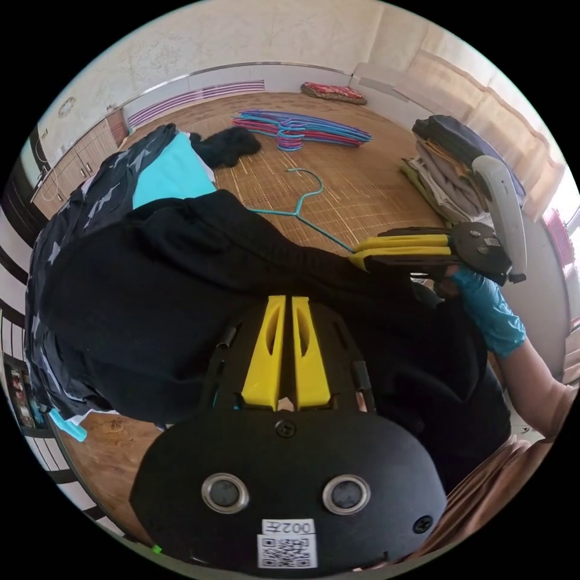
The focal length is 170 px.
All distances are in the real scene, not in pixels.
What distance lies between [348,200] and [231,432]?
463mm

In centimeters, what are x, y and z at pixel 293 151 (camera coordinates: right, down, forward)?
(0.6, -48.3, 45.6)

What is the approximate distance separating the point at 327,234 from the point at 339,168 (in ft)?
1.01

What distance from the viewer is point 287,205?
0.35m

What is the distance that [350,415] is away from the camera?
48 millimetres

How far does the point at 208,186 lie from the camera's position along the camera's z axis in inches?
12.02

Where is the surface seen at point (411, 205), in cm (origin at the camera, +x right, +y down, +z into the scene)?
(37.5, -28.0, 41.7)

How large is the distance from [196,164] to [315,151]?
0.41 m

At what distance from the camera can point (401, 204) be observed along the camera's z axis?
408 mm

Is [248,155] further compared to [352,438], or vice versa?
[248,155]

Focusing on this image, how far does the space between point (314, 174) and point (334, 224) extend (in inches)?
7.91

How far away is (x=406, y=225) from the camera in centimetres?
37.2

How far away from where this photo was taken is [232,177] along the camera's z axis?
0.38m

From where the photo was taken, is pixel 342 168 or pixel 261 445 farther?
pixel 342 168

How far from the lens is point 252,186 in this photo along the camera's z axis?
1.201 feet

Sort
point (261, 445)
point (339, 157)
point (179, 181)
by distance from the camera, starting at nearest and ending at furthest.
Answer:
point (261, 445)
point (179, 181)
point (339, 157)

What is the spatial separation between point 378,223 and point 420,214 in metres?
0.22

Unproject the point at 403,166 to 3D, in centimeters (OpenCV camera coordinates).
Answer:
(44.9, -51.8, 48.3)

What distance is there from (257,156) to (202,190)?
268 mm

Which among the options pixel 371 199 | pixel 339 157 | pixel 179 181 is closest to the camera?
pixel 179 181

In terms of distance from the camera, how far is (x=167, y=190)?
23.0 centimetres

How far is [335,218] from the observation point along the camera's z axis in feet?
1.13

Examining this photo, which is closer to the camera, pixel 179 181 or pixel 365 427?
pixel 365 427
